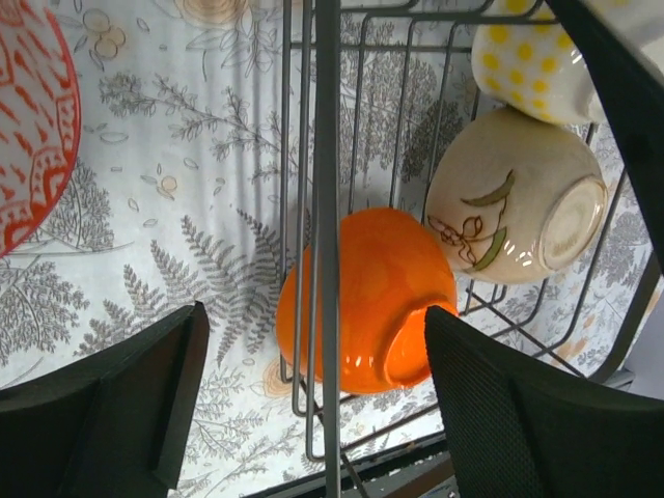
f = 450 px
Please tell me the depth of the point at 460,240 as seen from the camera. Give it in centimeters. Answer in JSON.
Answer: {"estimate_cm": 26.9}
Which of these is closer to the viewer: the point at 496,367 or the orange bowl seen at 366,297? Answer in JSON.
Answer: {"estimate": "point at 496,367"}
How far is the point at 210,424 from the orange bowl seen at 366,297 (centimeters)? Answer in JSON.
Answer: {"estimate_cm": 15.2}
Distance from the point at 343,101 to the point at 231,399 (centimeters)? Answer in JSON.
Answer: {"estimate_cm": 20.0}
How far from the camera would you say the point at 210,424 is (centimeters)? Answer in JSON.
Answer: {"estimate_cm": 28.9}
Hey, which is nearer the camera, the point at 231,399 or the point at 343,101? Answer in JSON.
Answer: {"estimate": "point at 343,101"}
